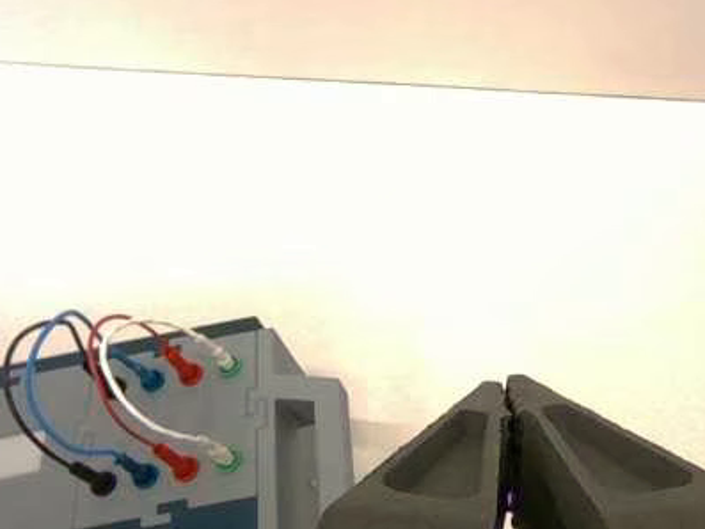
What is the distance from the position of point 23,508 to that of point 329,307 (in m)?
0.224

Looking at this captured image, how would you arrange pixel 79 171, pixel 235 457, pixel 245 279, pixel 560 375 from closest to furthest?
pixel 235 457 < pixel 560 375 < pixel 245 279 < pixel 79 171

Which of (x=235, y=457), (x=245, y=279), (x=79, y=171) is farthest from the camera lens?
(x=79, y=171)

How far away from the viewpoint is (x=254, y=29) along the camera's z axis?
66.5 centimetres

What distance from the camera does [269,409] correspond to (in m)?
0.415

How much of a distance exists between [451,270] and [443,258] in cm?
1.4

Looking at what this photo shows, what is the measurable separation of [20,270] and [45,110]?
7.44 inches

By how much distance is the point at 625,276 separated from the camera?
503 millimetres

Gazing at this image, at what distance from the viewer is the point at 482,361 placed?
493 millimetres

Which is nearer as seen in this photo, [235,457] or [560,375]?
[235,457]

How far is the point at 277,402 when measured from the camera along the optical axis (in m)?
0.419

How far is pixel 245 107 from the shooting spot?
0.693m

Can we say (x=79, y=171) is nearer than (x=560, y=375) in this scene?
No

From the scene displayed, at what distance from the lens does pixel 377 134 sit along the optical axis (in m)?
0.638

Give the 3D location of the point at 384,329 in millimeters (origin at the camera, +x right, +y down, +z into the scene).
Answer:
(24, 45, 527)

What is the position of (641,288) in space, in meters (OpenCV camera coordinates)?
(0.198, 0.016, 0.495)

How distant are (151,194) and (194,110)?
97 millimetres

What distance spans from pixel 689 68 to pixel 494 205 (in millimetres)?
184

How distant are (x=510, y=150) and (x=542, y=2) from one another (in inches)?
4.49

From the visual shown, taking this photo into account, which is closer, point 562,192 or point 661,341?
point 661,341

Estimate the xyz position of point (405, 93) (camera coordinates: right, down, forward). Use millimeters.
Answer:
(48, -149, 659)

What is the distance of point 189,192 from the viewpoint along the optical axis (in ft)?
2.128

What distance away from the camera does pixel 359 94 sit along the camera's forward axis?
670 mm
